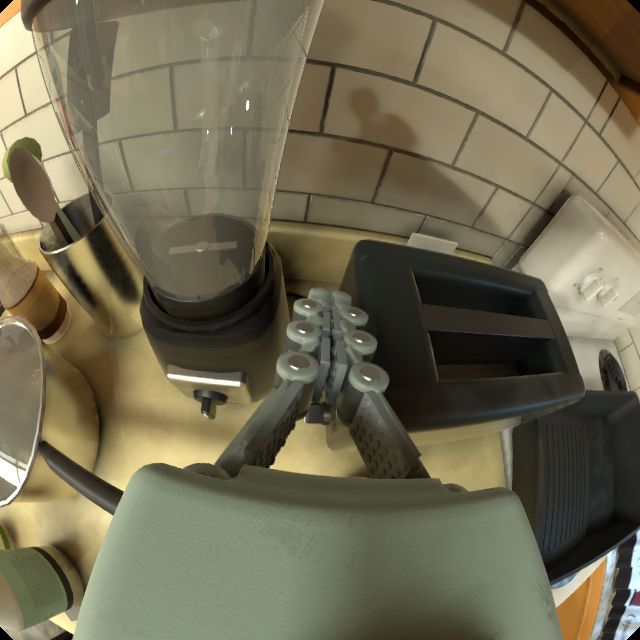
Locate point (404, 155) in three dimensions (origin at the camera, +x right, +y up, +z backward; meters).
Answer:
(0.092, 0.179, -0.243)

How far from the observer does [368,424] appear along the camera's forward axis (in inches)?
3.25

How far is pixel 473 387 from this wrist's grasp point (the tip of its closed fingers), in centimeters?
10.9

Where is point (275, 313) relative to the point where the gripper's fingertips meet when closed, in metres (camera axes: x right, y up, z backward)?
(-0.041, 0.005, -0.072)

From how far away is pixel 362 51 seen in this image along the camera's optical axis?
0.148m

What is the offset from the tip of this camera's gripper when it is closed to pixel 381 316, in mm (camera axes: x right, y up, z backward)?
(37, 2, -24)

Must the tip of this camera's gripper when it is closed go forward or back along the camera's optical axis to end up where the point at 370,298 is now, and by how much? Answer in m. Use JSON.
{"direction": "forward", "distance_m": 0.033}

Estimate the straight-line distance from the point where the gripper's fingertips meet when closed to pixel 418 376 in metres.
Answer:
0.066

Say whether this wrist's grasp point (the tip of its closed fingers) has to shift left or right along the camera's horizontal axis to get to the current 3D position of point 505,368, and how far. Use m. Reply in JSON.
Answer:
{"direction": "right", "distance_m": 0.195}

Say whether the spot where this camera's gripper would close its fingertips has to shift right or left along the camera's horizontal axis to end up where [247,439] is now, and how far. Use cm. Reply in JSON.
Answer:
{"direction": "left", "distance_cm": 2.2}

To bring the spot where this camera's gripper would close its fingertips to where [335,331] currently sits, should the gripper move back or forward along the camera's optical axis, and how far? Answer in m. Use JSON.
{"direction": "back", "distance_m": 0.032}

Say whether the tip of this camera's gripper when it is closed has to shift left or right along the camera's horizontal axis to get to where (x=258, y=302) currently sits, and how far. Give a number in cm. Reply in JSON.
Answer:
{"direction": "left", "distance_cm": 5.2}

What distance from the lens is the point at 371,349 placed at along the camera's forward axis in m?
0.110

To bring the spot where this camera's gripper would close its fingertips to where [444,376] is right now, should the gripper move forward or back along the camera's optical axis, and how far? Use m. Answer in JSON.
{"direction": "forward", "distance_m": 0.070}

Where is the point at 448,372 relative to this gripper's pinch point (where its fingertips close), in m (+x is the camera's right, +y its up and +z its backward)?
(0.114, -0.049, -0.073)

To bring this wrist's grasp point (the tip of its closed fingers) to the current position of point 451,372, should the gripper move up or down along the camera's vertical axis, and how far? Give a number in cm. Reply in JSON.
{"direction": "down", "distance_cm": 4.9}

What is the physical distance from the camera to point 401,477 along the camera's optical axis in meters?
0.064

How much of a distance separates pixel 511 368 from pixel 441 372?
0.101 m
